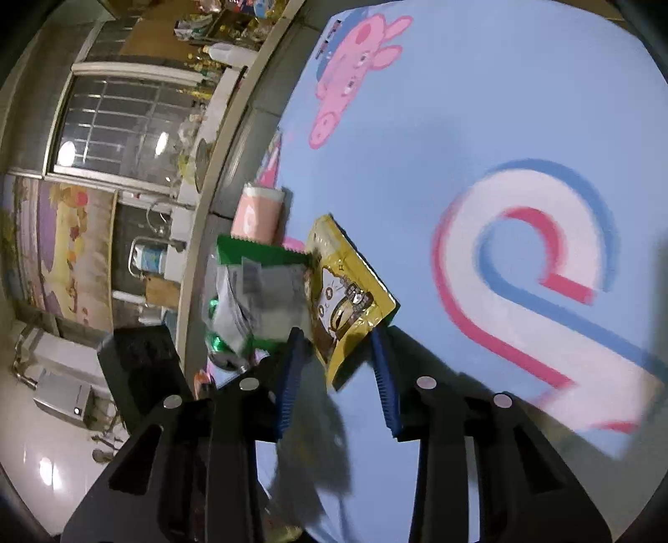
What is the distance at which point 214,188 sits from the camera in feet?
2.493

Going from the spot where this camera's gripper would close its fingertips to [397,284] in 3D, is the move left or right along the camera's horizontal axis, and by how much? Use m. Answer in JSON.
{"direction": "right", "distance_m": 0.028}

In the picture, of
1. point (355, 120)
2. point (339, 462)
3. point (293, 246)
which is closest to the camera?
point (339, 462)

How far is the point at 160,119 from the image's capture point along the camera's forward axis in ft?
3.491

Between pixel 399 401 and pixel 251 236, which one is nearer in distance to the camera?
pixel 399 401

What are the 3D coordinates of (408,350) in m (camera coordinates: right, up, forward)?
(0.033, -0.035, 0.111)

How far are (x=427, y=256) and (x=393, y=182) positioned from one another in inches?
1.89

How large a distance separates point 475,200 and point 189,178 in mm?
1402

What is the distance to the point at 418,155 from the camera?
11.7 cm

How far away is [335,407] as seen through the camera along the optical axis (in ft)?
0.496

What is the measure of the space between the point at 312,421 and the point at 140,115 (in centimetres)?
180.7

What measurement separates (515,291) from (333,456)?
5.96 inches

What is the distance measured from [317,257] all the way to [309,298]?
28mm

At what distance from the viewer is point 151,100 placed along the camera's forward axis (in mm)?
987

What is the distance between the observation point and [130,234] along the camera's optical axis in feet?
3.980

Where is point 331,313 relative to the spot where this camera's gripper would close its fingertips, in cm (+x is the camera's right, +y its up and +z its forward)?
(-0.4, 1.3, 2.1)

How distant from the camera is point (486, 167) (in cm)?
8.4

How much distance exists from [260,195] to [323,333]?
166 mm

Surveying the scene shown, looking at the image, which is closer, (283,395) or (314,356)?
(283,395)

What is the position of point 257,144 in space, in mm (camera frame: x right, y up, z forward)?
(-258, 426, 746)

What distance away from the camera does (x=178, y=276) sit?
4.445ft

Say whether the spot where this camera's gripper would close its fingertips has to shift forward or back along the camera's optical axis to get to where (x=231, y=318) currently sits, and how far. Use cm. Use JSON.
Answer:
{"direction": "forward", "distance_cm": 2.0}

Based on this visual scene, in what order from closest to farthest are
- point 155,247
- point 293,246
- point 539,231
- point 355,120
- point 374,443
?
point 539,231, point 374,443, point 355,120, point 293,246, point 155,247

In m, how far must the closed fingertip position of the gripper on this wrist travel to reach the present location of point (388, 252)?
0.054

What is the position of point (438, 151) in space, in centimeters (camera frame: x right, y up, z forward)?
(4.8, 5.8, 10.5)

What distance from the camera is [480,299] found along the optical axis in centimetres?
8.4

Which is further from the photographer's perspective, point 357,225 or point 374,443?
point 357,225
